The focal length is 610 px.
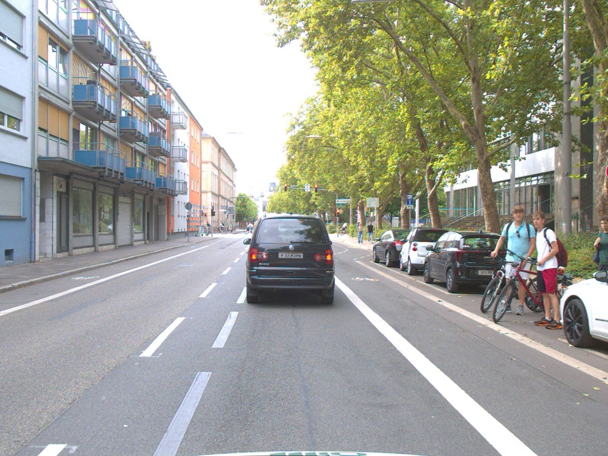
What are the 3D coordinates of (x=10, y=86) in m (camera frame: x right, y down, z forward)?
(-9.96, -4.57, 20.54)

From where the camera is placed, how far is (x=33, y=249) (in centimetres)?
2233

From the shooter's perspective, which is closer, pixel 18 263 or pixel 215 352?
pixel 215 352

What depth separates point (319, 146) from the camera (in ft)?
210

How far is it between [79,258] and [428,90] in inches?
731

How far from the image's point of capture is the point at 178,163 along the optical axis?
2212 inches

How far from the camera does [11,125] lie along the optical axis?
71.4ft

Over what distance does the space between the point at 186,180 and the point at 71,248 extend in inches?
1378

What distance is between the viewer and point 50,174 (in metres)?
24.6

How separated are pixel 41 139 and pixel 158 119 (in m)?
23.6

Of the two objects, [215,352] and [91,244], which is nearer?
[215,352]

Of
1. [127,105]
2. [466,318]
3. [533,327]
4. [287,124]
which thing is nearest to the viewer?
[533,327]

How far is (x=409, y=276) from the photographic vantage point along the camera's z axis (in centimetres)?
1985

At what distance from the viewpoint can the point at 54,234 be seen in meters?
24.7

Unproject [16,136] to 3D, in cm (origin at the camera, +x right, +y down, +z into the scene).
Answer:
(-996, -300, 2091)

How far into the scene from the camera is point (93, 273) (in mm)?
20612

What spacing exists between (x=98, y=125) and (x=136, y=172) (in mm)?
4692

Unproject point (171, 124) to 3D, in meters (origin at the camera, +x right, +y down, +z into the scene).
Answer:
(-11.25, -8.35, 51.59)

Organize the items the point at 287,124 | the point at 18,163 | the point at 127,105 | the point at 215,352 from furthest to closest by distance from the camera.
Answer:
the point at 287,124
the point at 127,105
the point at 18,163
the point at 215,352

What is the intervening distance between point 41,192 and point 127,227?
13.2 meters

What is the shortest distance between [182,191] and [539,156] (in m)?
29.5

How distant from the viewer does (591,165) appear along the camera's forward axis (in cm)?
1656
